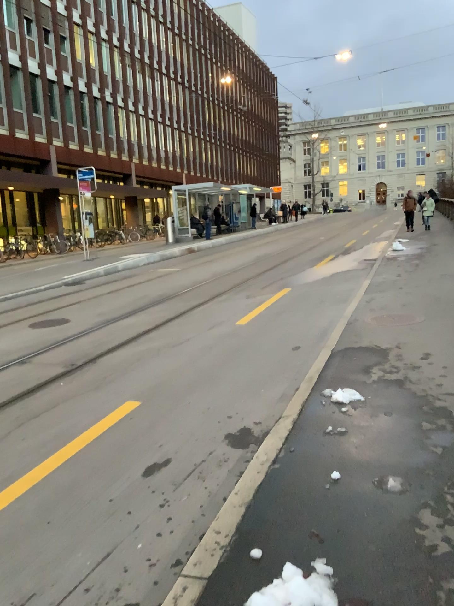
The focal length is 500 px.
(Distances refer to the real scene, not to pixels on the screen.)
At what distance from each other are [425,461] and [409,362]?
1904 millimetres

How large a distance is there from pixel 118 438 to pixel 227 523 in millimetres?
1507

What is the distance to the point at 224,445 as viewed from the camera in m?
3.53

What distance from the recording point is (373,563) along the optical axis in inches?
83.4

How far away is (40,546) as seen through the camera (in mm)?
2588

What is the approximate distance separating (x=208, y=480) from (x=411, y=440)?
1.28 metres

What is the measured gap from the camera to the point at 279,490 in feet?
9.02

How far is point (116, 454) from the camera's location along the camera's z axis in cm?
353

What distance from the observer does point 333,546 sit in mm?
2242

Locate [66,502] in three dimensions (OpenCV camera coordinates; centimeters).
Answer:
(-95, 122, 299)

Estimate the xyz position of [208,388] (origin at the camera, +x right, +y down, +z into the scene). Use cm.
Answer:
(-17, 85, 470)

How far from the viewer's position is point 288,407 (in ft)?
12.9

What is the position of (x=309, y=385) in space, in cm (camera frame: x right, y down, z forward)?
(71, 76, 427)

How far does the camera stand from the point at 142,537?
259 cm

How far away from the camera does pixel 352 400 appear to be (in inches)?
152

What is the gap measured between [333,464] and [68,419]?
90.8 inches
